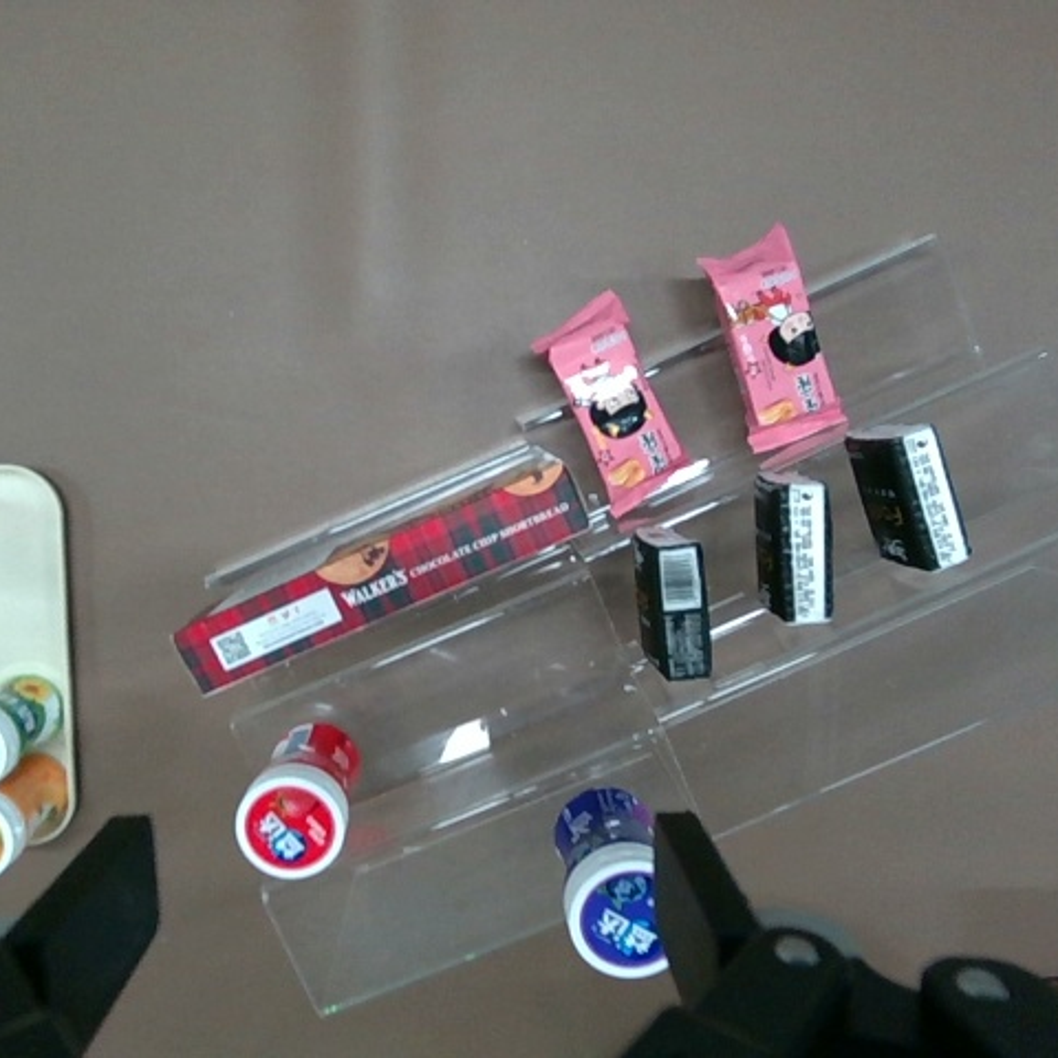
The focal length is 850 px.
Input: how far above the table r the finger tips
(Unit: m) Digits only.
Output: 0.427
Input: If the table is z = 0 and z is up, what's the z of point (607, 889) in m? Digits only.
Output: 0.231
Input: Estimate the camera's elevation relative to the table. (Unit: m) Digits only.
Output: 0.575
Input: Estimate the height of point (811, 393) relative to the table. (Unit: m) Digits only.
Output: 0.063
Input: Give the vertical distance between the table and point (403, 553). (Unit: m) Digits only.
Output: 0.112
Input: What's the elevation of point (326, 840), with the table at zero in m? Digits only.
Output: 0.171
